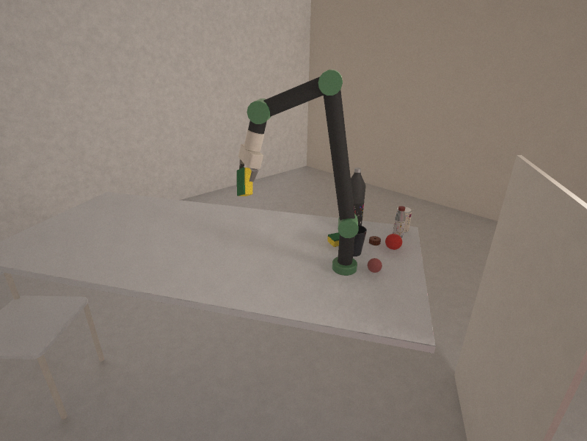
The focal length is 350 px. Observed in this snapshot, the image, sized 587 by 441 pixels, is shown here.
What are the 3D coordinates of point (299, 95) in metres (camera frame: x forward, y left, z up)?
(1.121, -0.018, 0.400)

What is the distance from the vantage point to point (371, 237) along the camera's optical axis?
5.241ft

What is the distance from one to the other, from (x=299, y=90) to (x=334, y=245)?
27.84 inches

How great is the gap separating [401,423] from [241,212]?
1.383 metres

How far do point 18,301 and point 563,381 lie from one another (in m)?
2.488

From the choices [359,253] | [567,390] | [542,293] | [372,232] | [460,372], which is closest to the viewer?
[567,390]

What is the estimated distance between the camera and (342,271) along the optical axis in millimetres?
1348

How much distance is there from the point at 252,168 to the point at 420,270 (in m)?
0.776

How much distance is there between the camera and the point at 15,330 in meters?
1.742

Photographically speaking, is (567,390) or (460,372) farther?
(460,372)

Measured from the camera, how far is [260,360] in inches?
85.43

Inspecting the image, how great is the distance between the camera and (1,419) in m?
1.802

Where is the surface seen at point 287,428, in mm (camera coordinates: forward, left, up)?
(1775, 32, -1055)

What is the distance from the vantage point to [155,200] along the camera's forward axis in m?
2.048

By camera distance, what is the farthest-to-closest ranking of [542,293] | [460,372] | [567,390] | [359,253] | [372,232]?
[460,372] > [372,232] > [359,253] > [542,293] > [567,390]

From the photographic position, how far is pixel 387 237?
5.025ft

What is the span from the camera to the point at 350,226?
4.174ft

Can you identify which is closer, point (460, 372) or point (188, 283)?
point (188, 283)

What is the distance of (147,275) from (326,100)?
922 millimetres

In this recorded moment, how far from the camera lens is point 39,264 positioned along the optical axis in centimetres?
140.4

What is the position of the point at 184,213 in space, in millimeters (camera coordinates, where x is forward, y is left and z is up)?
(1880, 587, 38)

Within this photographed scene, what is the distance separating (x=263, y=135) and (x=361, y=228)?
0.594 m
